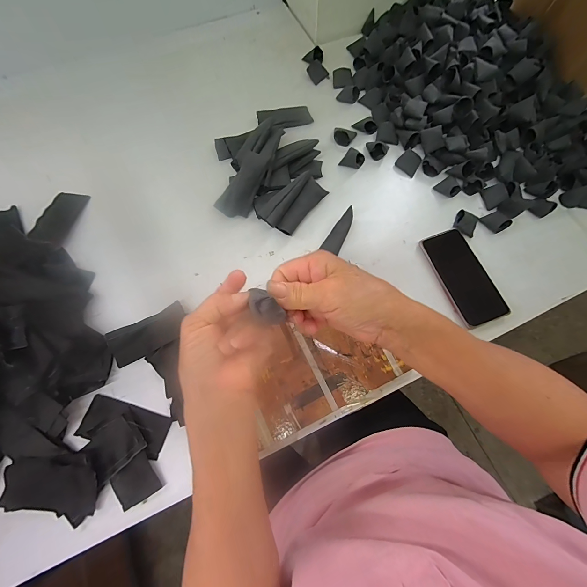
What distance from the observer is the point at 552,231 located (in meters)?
0.516

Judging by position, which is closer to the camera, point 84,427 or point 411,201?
point 84,427

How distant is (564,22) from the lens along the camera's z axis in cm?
58.3

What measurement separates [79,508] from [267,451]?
24.1cm

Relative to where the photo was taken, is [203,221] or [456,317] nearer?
[456,317]

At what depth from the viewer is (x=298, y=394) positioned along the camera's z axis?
1.335 feet

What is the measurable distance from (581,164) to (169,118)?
30.84 inches

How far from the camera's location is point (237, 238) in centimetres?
49.6

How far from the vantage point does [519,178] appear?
52.4 cm

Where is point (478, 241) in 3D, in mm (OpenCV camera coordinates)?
(316, -88, 494)

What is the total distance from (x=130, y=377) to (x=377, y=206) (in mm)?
489

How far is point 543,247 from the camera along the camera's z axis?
505 mm

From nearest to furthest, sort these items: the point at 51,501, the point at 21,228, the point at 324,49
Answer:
1. the point at 51,501
2. the point at 21,228
3. the point at 324,49

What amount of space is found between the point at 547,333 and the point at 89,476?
62.12 inches

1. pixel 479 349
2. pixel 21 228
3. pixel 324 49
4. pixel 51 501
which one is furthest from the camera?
pixel 324 49

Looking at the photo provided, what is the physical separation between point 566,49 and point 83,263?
1.039 metres

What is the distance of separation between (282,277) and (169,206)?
0.375 m

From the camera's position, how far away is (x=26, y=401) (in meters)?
0.362

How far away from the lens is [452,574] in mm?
197

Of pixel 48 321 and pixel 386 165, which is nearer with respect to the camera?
pixel 48 321

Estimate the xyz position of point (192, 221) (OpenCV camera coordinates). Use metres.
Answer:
(-0.178, -0.127, 0.510)

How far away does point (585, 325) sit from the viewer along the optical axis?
1.260 meters

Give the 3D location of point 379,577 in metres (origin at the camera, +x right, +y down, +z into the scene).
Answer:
(0.065, 0.214, 0.218)
